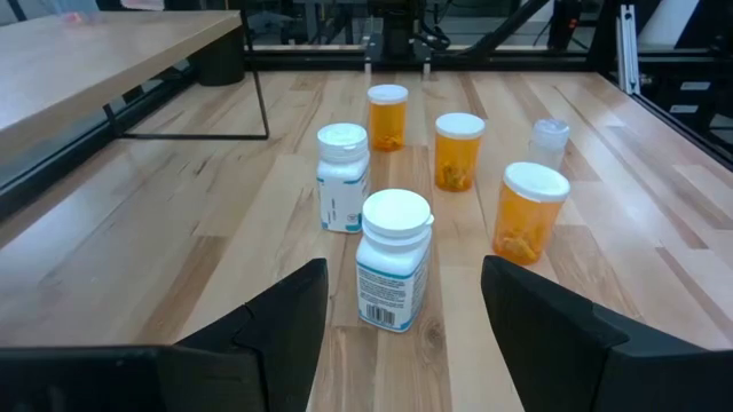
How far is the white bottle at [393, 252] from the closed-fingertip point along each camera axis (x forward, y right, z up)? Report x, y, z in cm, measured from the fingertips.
(9.9, 0.3, -0.5)
